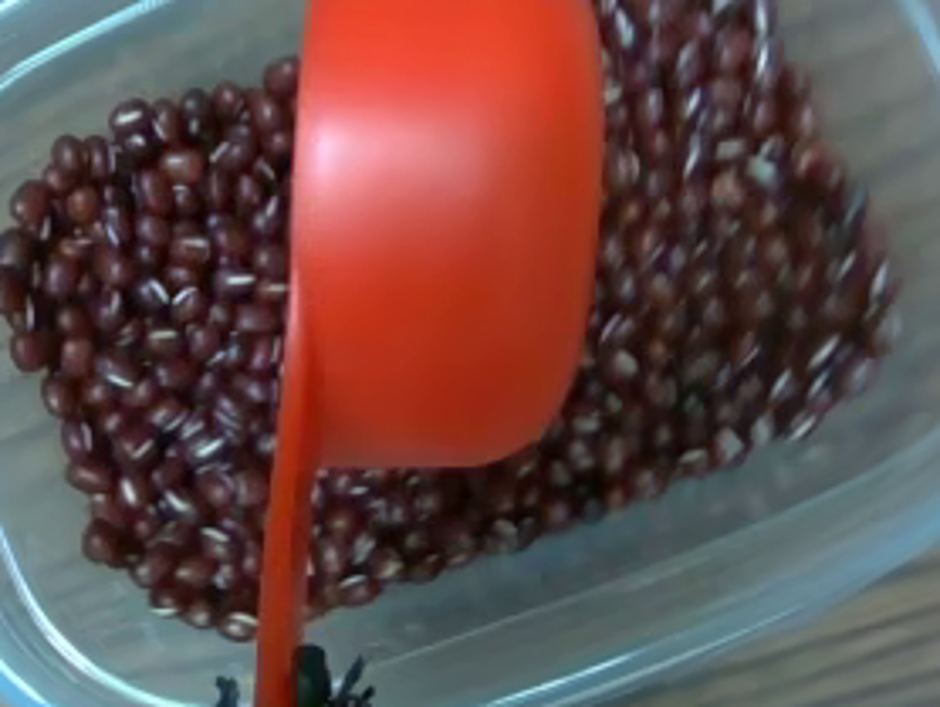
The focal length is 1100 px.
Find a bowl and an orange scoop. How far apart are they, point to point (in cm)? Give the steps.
Bowl: at (28, 72), depth ≈ 15.6 cm
Orange scoop: at (448, 106), depth ≈ 9.9 cm
Difference across the image ≈ 5.6 cm
Depth difference = 15.6 - 9.9 = 5.7 cm
Straight-line distance = √(difference across the image² + depth difference²) = √(5.6² + 5.7²) = 8.0 cm
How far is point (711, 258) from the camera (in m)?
0.182
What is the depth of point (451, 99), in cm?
9.9
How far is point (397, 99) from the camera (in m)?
0.099
